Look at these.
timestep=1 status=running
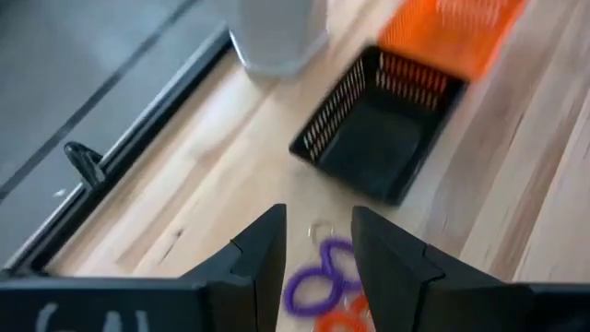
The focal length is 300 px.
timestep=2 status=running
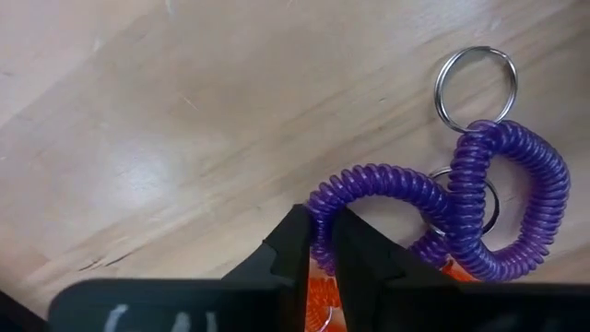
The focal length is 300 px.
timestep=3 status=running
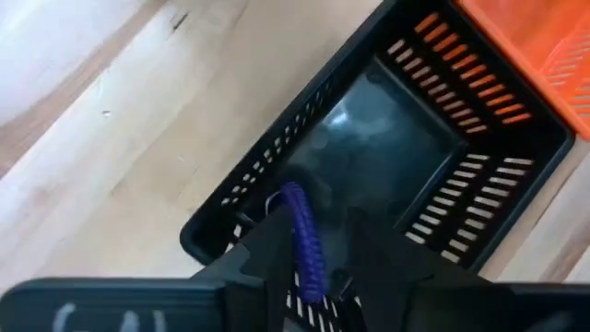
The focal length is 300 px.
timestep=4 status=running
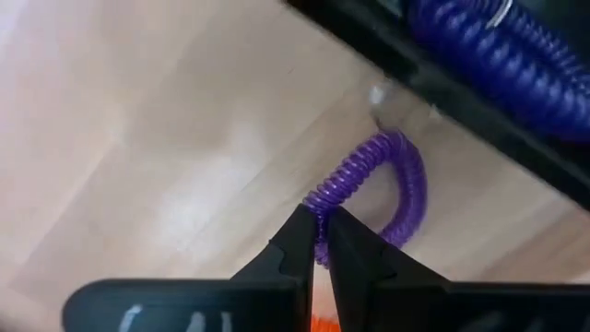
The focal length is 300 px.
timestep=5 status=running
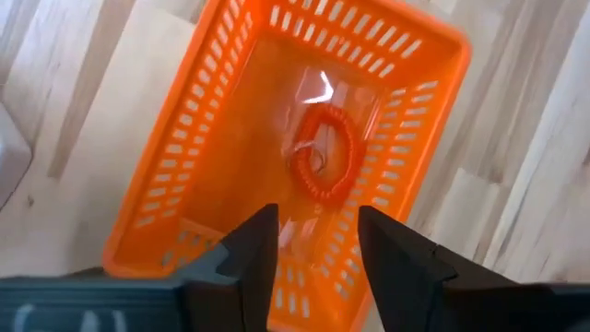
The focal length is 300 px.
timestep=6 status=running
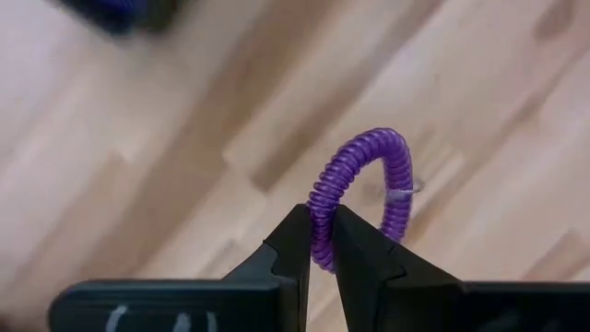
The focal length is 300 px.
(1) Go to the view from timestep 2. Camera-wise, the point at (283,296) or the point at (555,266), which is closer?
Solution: point at (283,296)
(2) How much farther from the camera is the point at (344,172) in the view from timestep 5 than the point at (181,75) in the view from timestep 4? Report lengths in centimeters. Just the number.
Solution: 8
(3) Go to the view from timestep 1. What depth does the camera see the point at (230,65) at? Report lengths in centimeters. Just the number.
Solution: 40
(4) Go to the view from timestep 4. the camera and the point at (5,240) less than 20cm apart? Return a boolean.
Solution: true
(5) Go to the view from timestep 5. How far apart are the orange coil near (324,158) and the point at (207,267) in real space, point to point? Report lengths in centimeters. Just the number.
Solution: 12
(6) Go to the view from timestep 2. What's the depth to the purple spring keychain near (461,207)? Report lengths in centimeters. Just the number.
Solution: 9
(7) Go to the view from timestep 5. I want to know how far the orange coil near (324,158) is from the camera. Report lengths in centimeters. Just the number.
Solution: 18
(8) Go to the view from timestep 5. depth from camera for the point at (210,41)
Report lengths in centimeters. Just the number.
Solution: 12
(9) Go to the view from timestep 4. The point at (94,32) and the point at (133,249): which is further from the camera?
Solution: point at (133,249)
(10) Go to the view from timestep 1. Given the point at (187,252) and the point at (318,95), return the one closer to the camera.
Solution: point at (187,252)
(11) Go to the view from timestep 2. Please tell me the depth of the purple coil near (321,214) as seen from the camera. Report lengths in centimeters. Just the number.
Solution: 9
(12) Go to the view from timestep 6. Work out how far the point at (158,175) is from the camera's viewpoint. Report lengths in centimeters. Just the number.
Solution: 21
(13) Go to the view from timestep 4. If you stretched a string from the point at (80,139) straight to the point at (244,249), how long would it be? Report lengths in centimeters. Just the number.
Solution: 7
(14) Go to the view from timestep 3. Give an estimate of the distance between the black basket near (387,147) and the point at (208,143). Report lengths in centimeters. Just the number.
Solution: 10
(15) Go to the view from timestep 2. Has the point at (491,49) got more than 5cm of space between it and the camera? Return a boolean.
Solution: true
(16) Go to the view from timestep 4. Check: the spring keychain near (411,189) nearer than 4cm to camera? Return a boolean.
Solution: false
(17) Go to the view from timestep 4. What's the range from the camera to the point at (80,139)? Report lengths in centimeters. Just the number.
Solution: 11
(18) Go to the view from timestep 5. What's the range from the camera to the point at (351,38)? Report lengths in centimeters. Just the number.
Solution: 15
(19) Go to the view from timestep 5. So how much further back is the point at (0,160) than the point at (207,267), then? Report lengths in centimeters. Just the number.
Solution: 8
